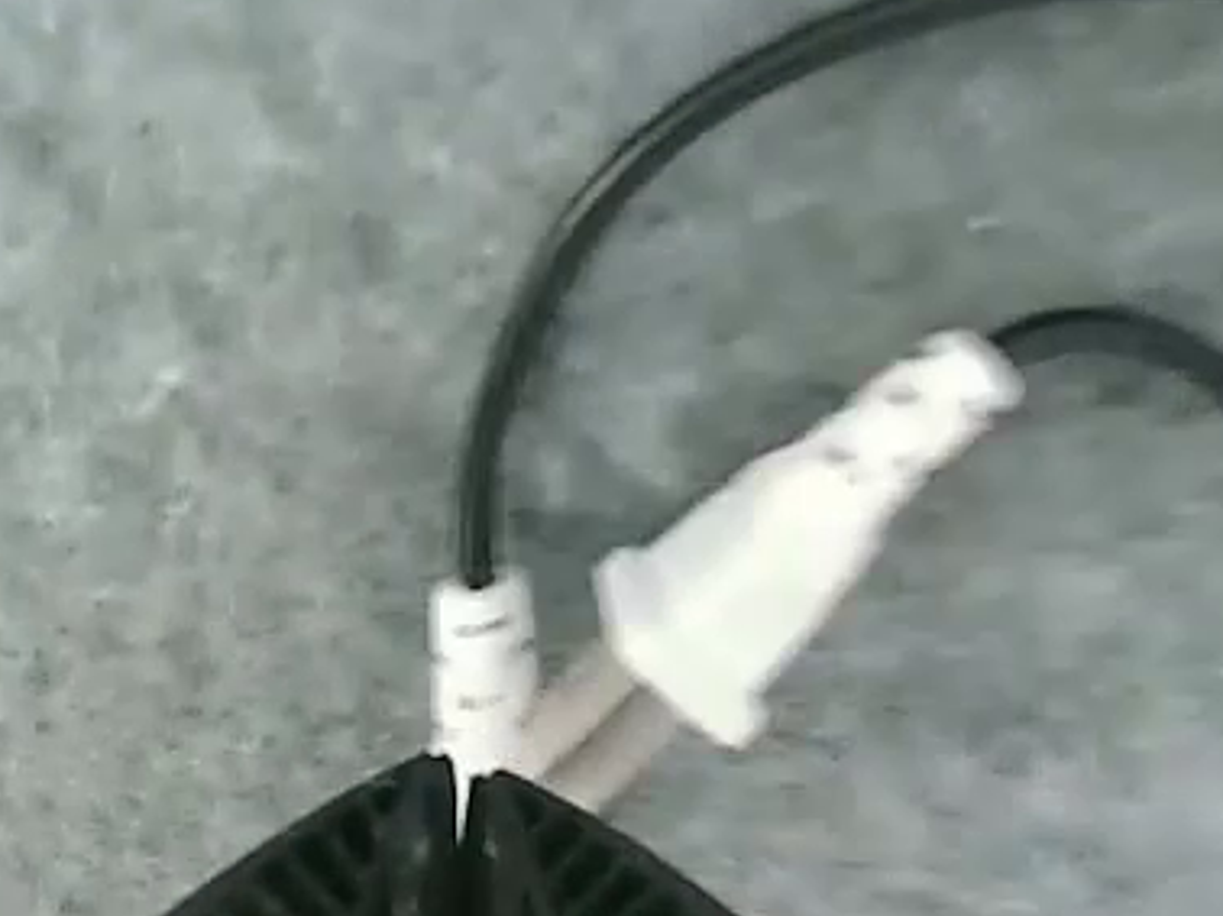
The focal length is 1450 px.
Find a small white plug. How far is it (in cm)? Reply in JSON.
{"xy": [710, 606], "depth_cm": 13.5}
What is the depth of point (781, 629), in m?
0.136
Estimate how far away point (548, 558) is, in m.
0.143
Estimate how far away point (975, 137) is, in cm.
12.0
